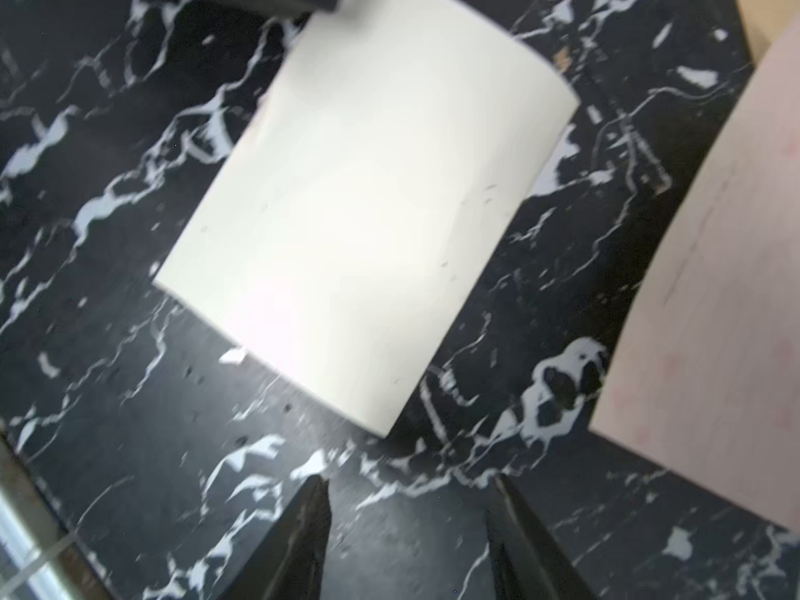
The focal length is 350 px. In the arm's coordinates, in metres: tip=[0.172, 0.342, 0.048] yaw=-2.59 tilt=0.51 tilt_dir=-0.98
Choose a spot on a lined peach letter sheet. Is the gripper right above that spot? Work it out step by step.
Lined peach letter sheet: pixel (763, 386)
Going straight down, the gripper lands at: (412, 440)
Offset right in the image ≈ 0.134 m
Offset up in the image ≈ 0.020 m
Image right, in the arm's axes = (cos(yaw), sin(yaw)) = (cos(-2.59), sin(-2.59)) = (-0.852, -0.524)
Image up, in the arm's axes = (-sin(yaw), cos(yaw)) = (0.524, -0.852)
Move = offset right * image right + offset up * image up = 0.134 * (-0.852, -0.524) + 0.020 * (0.524, -0.852) = (-0.104, -0.087) m
New position = tip + move = (0.172, 0.342) + (-0.104, -0.087) = (0.068, 0.255) m
Length of the move = sqrt((-0.104)^2 + (-0.087)^2) = 0.136 m
Lined up (within 0.02 m)? 0.136 >= 0.02, so no
